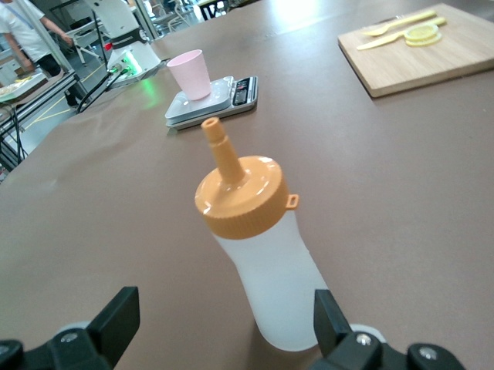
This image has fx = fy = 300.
The camera sees the bottle @ x=245, y=204 at a depth of 15 centimetres.
I need to move sideways to line up with the bottle @ x=245, y=204, and the move is 1 centimetre to the right.
In the gripper's own frame, the bottle @ x=245, y=204's up/down displacement from the approach line is 5 centimetres up.
